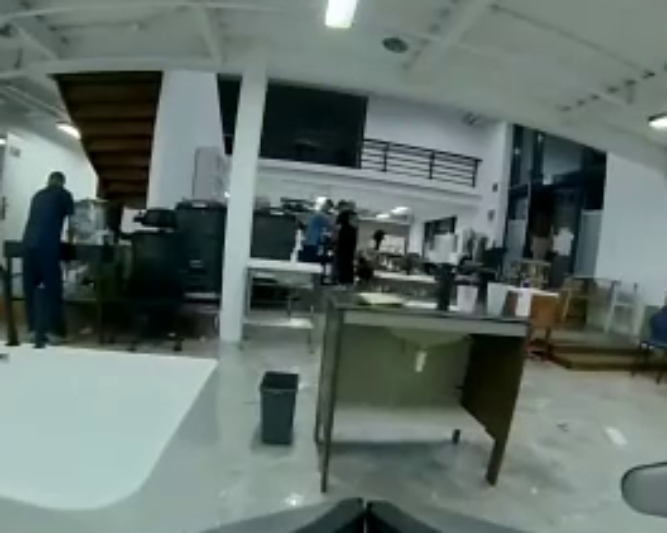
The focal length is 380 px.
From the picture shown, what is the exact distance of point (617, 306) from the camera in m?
4.61

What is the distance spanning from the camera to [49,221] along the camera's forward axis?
9.510 ft

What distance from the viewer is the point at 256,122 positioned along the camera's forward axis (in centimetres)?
373.4

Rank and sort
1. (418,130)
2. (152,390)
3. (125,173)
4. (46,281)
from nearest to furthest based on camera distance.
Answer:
(152,390)
(46,281)
(125,173)
(418,130)

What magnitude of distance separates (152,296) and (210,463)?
2.78 metres

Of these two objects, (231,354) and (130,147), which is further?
(130,147)

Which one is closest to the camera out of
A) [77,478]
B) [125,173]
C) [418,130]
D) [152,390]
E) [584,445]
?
[77,478]

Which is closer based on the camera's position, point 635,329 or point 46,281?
point 46,281

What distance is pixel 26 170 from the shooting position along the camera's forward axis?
493.4cm

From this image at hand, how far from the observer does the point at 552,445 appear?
1846 millimetres

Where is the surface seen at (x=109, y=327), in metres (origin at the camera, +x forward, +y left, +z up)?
(3.412, 2.174, -0.544)

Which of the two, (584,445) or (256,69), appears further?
(256,69)

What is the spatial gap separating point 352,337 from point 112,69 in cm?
393.5

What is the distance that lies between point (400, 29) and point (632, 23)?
1895mm

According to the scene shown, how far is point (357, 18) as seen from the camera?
3.08m

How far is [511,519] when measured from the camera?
3.998 ft

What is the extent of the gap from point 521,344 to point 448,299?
1.304 ft

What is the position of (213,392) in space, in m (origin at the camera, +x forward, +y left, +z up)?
(1.106, 0.373, -0.381)

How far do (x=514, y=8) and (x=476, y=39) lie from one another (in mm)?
545

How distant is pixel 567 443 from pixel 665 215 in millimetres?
4465

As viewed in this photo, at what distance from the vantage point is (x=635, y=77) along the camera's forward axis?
2.91m

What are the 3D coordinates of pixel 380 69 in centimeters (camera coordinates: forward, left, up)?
(380.2, -46.2, 206.6)

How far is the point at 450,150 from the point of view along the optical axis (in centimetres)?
597.6
